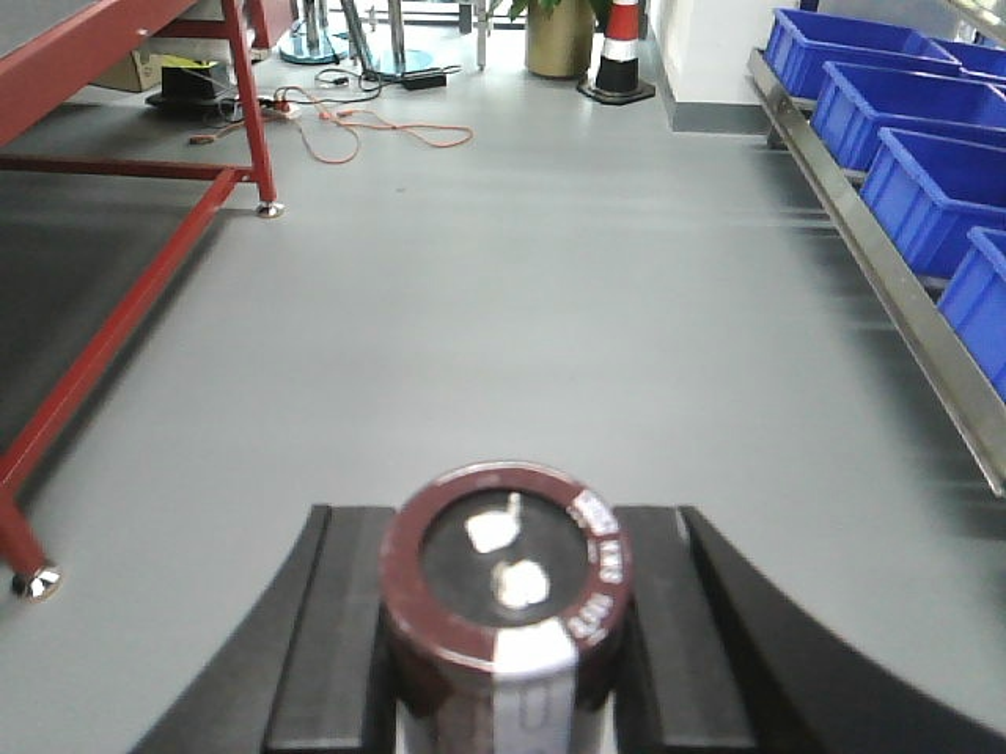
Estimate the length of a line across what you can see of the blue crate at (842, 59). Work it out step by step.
Real span: about 51.8 cm
Endpoints: (766, 48), (951, 75)
Span in pixels = sqrt((951 - 766)^2 + (75 - 48)^2) = 187 px
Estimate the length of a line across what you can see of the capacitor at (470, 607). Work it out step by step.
Real span: about 3.0 cm
Endpoints: (385, 607), (626, 607)
Span in pixels = 626 - 385 = 241 px
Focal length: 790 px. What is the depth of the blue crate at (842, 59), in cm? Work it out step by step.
Depth = focal length * real span / span in pixels = 790 * 51.8 / 187 = 218.8 cm
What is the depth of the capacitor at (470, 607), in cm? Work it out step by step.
Depth = focal length * real span / span in pixels = 790 * 3.0 / 241 = 9.8 cm
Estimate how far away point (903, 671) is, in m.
1.278
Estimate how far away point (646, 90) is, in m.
3.068
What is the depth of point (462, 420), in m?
1.692
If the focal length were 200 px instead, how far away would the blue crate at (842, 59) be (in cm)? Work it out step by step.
Depth = focal length * real span / span in pixels = 200 * 51.8 / 187 = 55.4 cm
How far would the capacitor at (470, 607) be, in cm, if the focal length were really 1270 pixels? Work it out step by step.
Depth = focal length * real span / span in pixels = 1270 * 3.0 / 241 = 15.8 cm
